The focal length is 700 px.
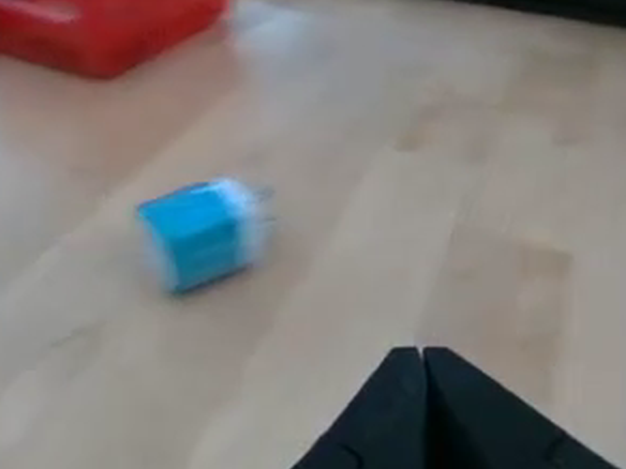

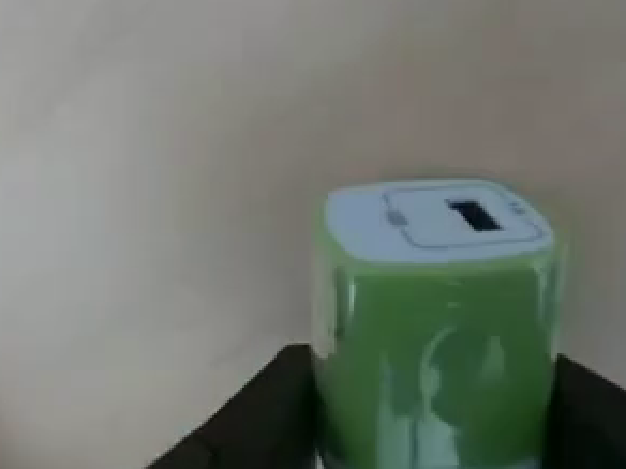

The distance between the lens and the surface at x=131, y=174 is 0.100 m.
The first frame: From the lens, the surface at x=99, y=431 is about 0.198 m away.
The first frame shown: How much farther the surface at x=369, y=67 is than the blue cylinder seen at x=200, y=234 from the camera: 0.171 m.
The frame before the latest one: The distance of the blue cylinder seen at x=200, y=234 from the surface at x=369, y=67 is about 0.209 m.
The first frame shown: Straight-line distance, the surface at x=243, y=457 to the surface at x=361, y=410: 0.120 m.
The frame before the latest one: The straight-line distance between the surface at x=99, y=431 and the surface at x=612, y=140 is 0.274 m.
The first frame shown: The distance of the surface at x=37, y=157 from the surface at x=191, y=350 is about 0.146 m.
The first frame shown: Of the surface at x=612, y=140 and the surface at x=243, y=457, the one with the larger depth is the surface at x=612, y=140.
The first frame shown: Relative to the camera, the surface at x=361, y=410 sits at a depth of 0.081 m.
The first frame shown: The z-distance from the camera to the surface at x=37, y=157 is 0.319 m.
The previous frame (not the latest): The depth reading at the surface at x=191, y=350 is 0.224 m.
